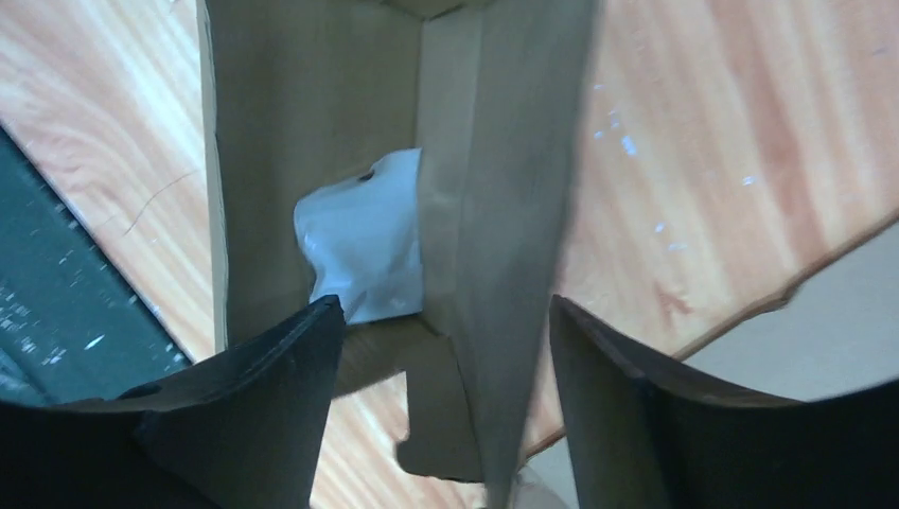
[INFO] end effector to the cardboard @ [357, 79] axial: 0.078 m
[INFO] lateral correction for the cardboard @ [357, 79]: Left 0.027 m
